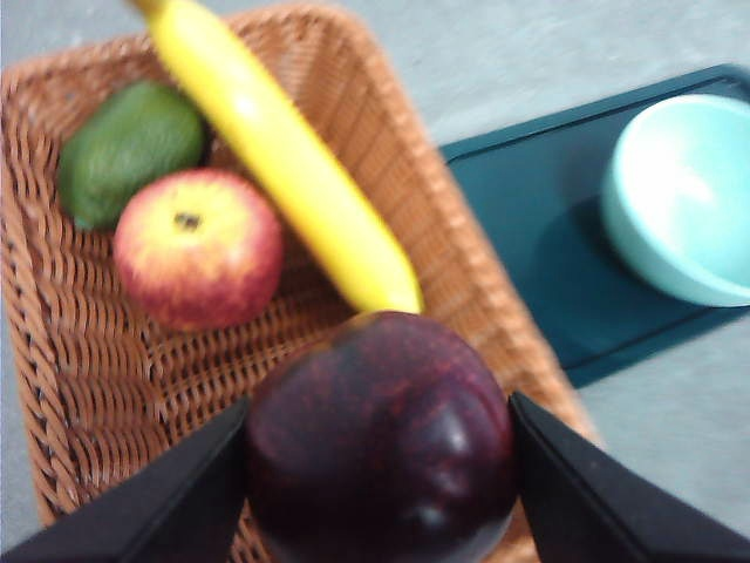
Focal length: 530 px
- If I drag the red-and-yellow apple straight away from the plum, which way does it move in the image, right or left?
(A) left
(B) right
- A
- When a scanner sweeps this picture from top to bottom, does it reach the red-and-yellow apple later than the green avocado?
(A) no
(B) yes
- B
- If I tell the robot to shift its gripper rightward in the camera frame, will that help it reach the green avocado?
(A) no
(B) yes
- A
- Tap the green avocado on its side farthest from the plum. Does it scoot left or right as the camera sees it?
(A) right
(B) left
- A
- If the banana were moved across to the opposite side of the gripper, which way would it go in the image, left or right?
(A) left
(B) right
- B
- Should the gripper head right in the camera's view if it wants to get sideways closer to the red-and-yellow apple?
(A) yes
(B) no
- B
